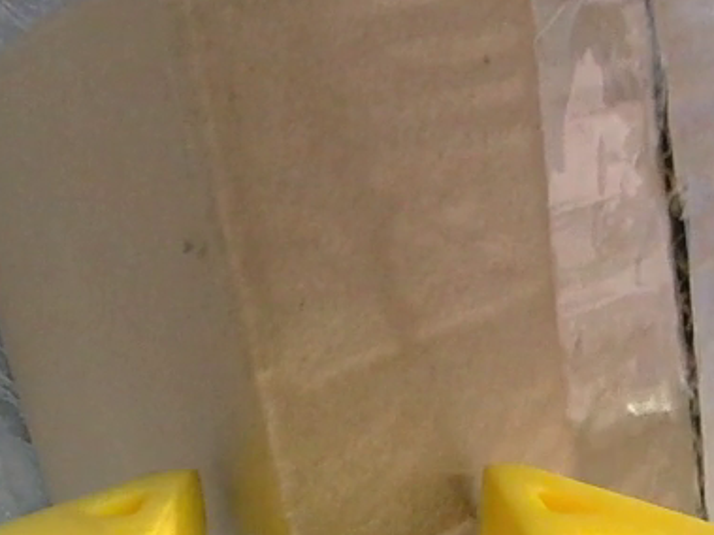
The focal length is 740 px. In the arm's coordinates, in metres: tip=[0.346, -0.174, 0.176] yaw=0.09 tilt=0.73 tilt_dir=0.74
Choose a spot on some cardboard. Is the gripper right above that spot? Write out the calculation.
Cardboard: pixel (324, 208)
Where the gripper would land: (338, 507)
Gap right in the picture ≈ -0.005 m
Gap up in the picture ≈ 0.038 m
Picture right, in the arm's axes = (cos(yaw), sin(yaw)) = (cos(0.09), sin(0.09)) = (0.996, 0.090)
Picture up, in the arm's axes = (-sin(yaw), cos(yaw)) = (-0.090, 0.996)
Move = gap right × picture right + gap up × picture up = -0.005 × (0.996, 0.090) + 0.038 × (-0.090, 0.996) = (-0.008, 0.037) m
New position = tip + move = (0.346, -0.174) + (-0.008, 0.037) = (0.338, -0.137) m
Distance to move = √((-0.008)² + 0.037²) = 0.038 m
Lined up (within 0.02 m)? 0.038 ≥ 0.02, so no
